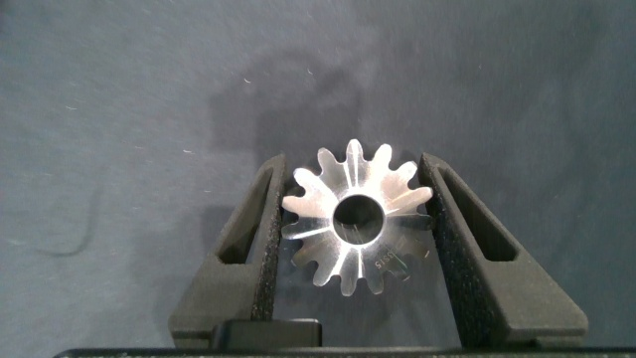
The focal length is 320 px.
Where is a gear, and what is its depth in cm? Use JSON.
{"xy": [379, 217], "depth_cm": 10.8}
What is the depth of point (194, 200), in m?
0.139
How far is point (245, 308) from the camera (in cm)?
6.6
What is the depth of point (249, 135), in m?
0.135
